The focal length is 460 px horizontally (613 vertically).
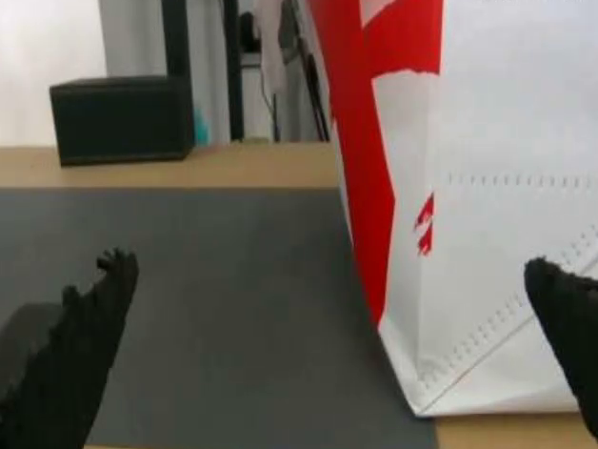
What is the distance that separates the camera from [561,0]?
22.6 centimetres

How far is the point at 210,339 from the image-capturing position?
0.362 meters

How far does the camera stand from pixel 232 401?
1.002ft

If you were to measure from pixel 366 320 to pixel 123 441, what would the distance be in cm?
20.0

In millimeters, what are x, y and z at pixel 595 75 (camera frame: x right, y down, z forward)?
(145, -54, 230)

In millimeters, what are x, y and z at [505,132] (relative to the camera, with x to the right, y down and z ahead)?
(105, -35, 239)

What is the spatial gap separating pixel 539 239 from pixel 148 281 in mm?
337

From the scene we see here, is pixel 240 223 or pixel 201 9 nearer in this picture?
pixel 240 223

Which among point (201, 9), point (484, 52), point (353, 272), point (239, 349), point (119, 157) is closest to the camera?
point (484, 52)

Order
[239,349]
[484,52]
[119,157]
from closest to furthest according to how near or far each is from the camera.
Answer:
[484,52]
[239,349]
[119,157]

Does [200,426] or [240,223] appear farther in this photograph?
[240,223]

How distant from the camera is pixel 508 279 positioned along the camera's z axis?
0.827ft

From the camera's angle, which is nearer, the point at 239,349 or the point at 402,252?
the point at 402,252

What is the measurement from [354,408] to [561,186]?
0.156 m

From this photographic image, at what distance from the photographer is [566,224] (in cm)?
24.4

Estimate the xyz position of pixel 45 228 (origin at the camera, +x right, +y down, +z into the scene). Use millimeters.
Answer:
(-305, 4, 547)

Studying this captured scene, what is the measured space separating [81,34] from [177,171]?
33.9cm

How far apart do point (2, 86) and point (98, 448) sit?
33.65 inches

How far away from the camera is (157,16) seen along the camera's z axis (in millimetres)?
1105

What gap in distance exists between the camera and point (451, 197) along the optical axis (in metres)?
0.247

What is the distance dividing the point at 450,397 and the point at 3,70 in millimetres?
981

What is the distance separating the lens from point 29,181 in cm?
71.1

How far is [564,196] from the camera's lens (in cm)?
24.2
